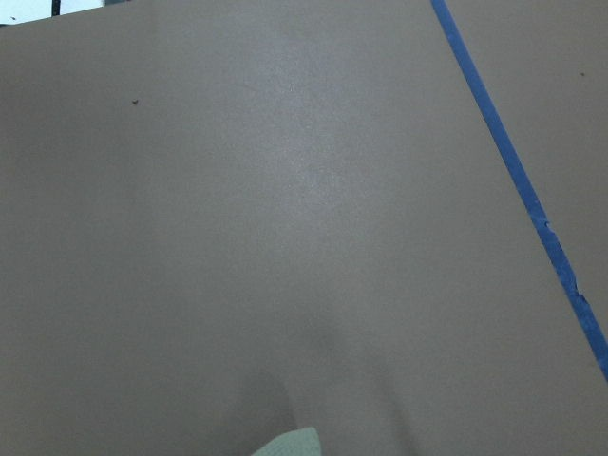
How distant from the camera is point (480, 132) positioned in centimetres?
28.1

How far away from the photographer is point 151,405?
0.22 metres

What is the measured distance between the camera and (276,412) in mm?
224

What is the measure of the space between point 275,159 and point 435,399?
0.532 ft

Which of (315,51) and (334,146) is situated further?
(315,51)

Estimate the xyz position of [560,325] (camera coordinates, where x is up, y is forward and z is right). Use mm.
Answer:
(-55, 245, 143)

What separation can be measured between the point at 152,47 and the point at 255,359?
209mm

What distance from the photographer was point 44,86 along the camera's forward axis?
0.28 metres

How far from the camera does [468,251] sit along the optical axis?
25.6cm

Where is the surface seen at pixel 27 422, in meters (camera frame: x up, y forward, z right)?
(-0.097, 0.217, -0.138)

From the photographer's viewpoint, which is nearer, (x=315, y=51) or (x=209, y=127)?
(x=209, y=127)

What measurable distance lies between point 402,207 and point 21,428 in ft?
0.76

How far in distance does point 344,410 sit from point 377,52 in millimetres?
225

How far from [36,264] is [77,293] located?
0.03 meters

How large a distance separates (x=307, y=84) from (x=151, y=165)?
111 mm

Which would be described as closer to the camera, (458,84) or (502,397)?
(502,397)

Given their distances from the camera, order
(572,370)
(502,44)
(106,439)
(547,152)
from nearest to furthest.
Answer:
(106,439) → (572,370) → (547,152) → (502,44)

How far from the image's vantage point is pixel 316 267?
24.9cm

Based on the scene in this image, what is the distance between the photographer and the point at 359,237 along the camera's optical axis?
0.26 meters

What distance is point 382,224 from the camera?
0.848 feet

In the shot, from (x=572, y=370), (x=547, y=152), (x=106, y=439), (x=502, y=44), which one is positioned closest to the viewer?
(x=106, y=439)

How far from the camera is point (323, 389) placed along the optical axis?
0.751ft

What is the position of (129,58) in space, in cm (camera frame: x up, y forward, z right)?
(10.9, 28.4, -11.4)
